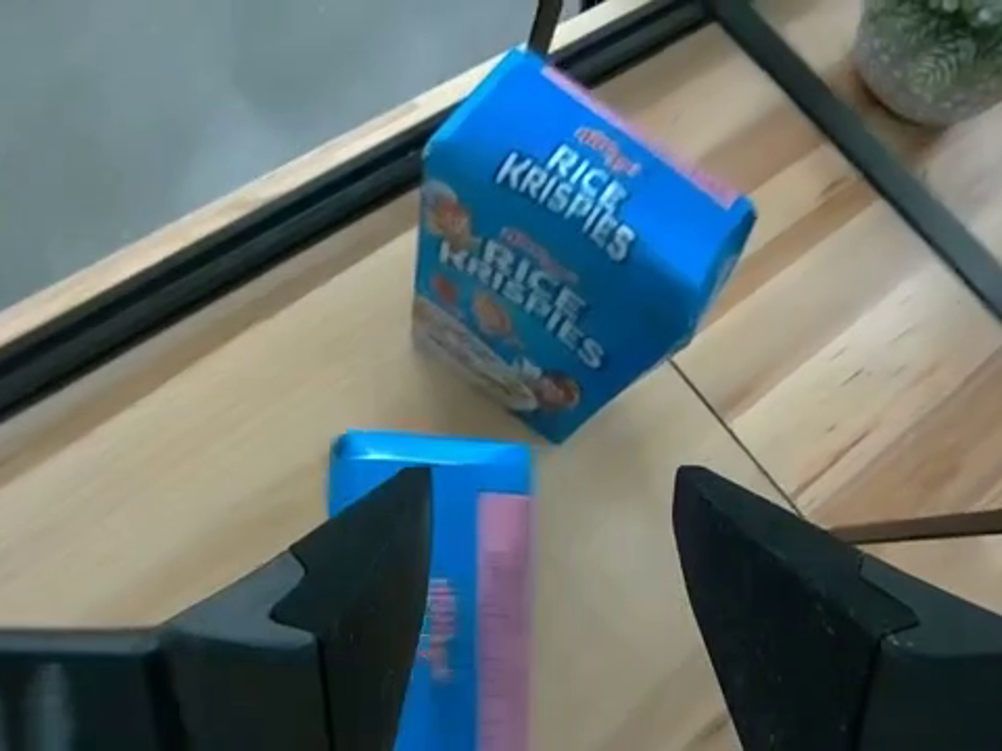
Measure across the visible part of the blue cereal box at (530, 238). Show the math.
Actual span ≈ 7.6 cm
Endpoints: (425, 166), (683, 343)
Span in pixels = √((683 − 425)² + (343 − 166)²) = 313 px
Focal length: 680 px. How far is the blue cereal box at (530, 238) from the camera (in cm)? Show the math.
Distance = focal length × actual span ÷ span in pixels = 680 × 7.6 ÷ 313 = 16.5 cm
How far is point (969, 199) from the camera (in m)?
0.39
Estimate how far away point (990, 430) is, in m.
0.35
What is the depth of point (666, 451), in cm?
27.1
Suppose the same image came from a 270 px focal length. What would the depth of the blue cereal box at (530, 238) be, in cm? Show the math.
Distance = focal length × actual span ÷ span in pixels = 270 × 7.6 ÷ 313 = 6.6 cm
